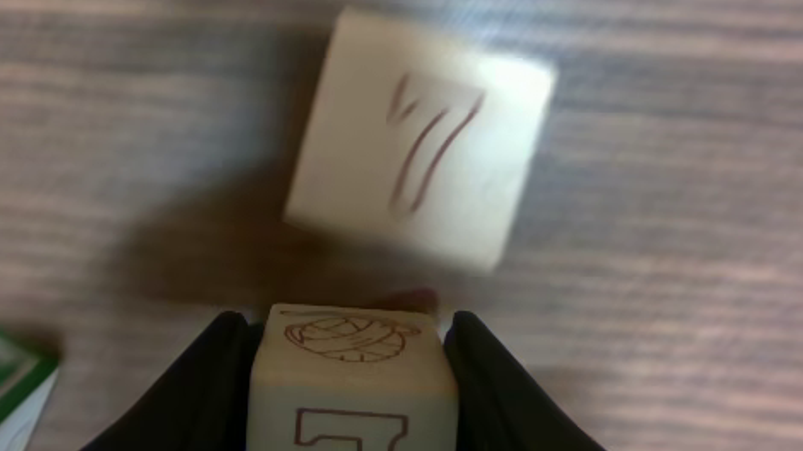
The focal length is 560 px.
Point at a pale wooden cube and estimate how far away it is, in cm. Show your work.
Location: (352, 374)
Opposite edges: (252, 379), (453, 379)
Apparent span = 453 - 252 = 201 px
True span: about 2.7 cm
Depth = focal length * true span / apparent span = 560 * 2.7 / 201 = 7.5 cm
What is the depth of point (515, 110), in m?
0.07
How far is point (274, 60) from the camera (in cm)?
10.5
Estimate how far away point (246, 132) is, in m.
0.11
